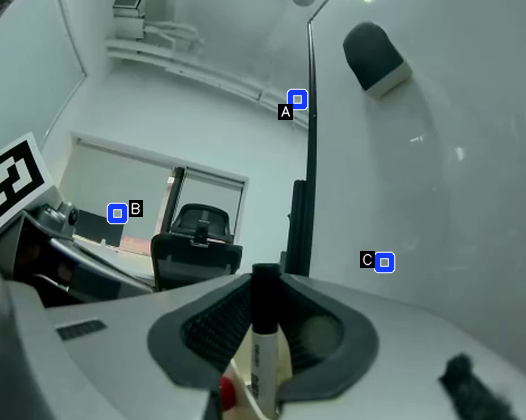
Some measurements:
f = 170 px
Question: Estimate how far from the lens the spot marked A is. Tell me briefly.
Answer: That's 6.3 feet.

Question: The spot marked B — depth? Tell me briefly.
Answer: It's 4.9 feet away.

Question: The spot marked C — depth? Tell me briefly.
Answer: Depth: 0.4 feet.

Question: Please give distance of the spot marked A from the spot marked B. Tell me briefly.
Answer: approx 8.2 feet

